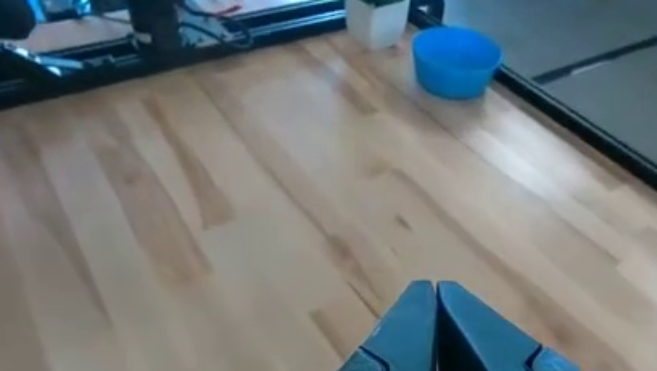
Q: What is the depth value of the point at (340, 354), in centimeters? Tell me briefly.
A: 39.9 cm.
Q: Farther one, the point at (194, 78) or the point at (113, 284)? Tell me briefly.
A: The point at (194, 78) is further.
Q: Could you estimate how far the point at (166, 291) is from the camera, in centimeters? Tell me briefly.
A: Maybe 44.5 cm.
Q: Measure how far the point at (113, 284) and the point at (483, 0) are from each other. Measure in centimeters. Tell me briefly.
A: My estimate is 306.9 cm.
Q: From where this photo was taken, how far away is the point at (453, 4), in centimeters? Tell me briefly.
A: Close to 301.2 cm.
